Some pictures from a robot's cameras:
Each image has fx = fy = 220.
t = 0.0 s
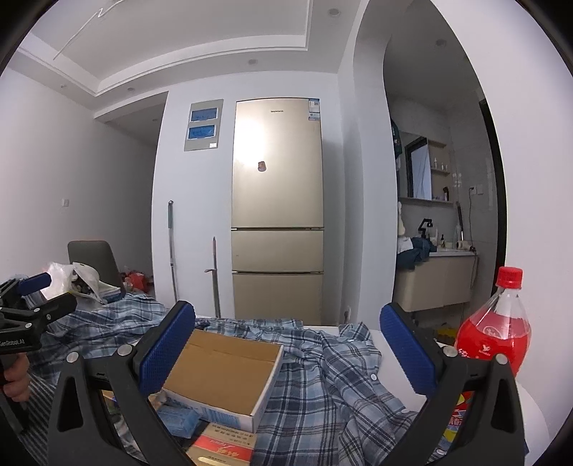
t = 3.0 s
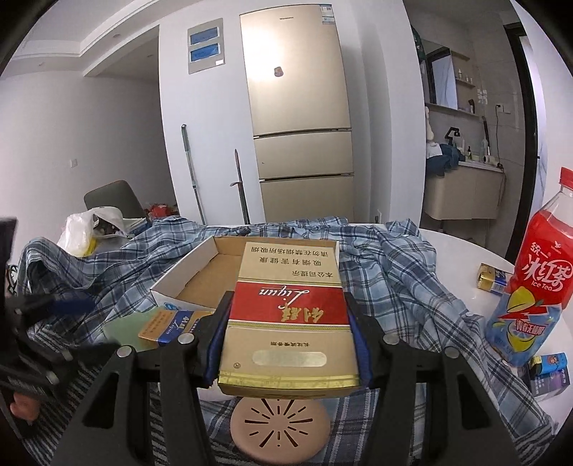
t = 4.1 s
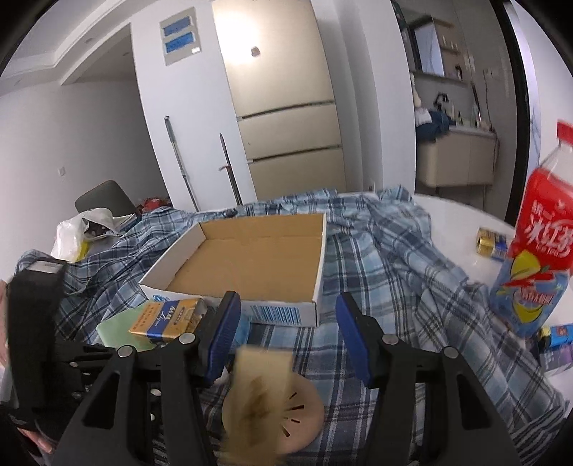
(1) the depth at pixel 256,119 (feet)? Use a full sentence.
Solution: Relative to the camera, pixel 256,119 sits at a depth of 3.3 feet.
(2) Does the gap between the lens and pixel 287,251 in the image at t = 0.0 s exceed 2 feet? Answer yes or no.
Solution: Yes.
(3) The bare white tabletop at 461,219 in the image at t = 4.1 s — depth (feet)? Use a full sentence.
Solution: The camera is separated from the bare white tabletop at 461,219 in the image at t = 4.1 s by 1.0 feet.
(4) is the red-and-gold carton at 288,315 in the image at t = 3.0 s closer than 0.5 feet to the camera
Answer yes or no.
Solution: Yes.
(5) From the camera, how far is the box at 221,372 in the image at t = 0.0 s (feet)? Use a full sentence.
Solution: The estimated depth of the box at 221,372 in the image at t = 0.0 s from the camera is 1.0 feet.
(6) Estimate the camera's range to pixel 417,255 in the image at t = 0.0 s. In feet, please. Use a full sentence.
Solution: The depth at pixel 417,255 in the image at t = 0.0 s is 4.0 feet.
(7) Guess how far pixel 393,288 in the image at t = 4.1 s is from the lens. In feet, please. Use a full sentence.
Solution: By my estimate, pixel 393,288 in the image at t = 4.1 s is 0.7 feet from the camera.
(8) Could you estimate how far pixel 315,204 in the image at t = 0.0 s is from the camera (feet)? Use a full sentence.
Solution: The camera sees pixel 315,204 in the image at t = 0.0 s at a depth of 3.9 feet.
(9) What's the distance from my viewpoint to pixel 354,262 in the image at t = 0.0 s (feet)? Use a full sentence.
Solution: The distance from the camera to pixel 354,262 in the image at t = 0.0 s is 4.8 feet.
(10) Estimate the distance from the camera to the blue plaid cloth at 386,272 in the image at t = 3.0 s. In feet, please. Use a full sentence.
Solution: Relative to the camera, the blue plaid cloth at 386,272 in the image at t = 3.0 s sits at a depth of 1.0 feet.
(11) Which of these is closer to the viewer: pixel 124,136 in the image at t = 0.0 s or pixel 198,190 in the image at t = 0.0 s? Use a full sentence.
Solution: Of pixel 124,136 in the image at t = 0.0 s and pixel 198,190 in the image at t = 0.0 s, the shallower in depth is pixel 198,190 in the image at t = 0.0 s.
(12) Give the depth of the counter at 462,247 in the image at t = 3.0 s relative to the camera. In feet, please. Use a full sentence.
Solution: The depth of the counter at 462,247 in the image at t = 3.0 s is 1.2 feet.
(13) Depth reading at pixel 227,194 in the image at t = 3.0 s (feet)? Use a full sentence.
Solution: Looking through the camera, pixel 227,194 in the image at t = 3.0 s is about 5.8 feet away.
